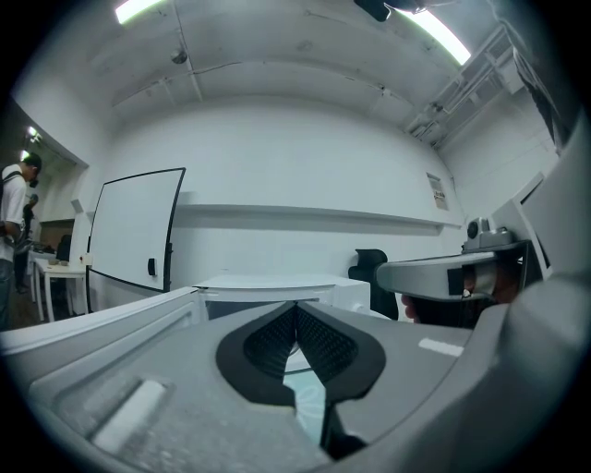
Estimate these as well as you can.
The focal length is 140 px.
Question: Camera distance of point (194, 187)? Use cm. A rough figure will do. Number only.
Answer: 96

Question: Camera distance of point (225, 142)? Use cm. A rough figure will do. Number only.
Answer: 107

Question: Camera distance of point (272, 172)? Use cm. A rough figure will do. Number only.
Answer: 108

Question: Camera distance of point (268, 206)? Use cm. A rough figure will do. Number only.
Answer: 104

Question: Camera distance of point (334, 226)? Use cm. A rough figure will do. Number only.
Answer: 122

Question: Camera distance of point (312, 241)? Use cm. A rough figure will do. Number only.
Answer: 116

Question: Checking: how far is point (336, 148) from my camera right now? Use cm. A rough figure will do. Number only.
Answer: 124

